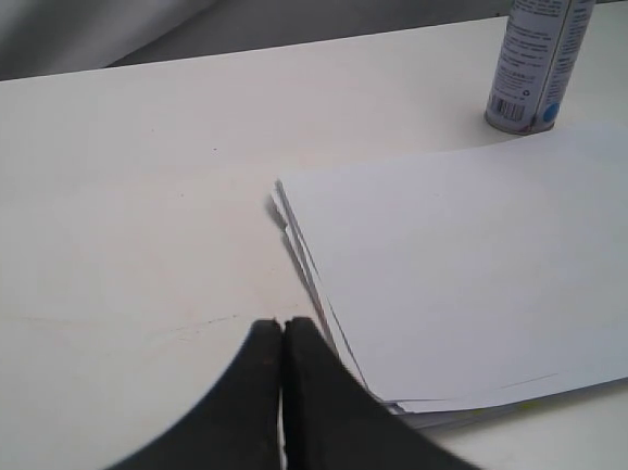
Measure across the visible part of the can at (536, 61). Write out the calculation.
Physical span ≈ 5.8 cm
Endpoints: (501, 50), (570, 73)
Span in the image = √((570 - 501)² + (73 - 50)²) = 73 px
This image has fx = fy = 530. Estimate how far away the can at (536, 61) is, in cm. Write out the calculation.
Depth = focal length · physical span / span in the image = 530 · 5.8 / 73 = 42.1 cm
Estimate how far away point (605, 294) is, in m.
0.327
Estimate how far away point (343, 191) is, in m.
0.411
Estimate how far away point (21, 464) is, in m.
0.263
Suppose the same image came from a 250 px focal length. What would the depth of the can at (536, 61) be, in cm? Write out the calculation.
Depth = focal length · physical span / span in the image = 250 · 5.8 / 73 = 19.9 cm
